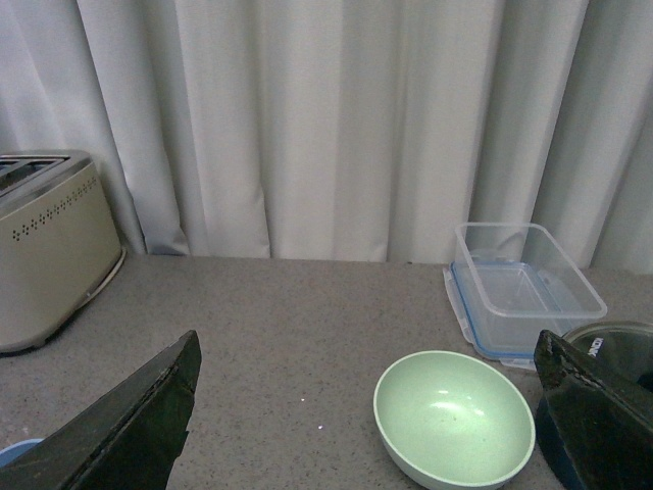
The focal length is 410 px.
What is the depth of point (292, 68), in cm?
52.7
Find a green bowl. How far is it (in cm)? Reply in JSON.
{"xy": [454, 413], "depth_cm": 40.8}
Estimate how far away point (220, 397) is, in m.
0.433
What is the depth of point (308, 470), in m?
0.363
